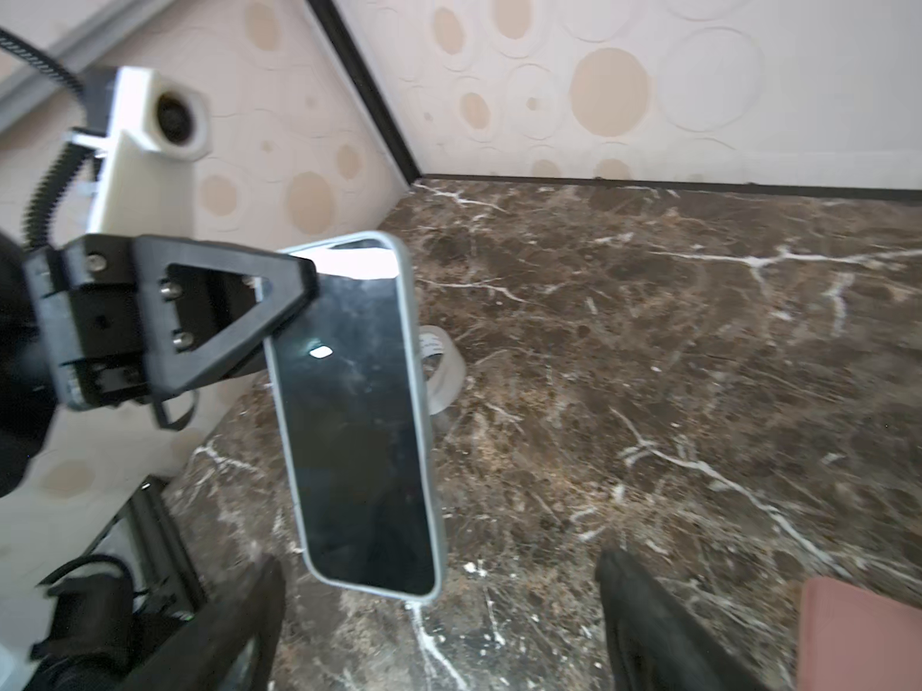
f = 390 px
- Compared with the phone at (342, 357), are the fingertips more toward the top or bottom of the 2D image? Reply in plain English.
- The fingertips are closer to the bottom edge than the phone at (342, 357).
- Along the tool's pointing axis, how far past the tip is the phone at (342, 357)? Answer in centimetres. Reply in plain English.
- Around 8.4 cm forward.
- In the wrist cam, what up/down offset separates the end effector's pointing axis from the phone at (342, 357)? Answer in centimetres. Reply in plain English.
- 1.1 cm up.
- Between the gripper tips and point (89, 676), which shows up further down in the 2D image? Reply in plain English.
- Point (89, 676) is further down in the 2D image.
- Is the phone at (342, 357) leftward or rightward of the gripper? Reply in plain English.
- I'm going with left.
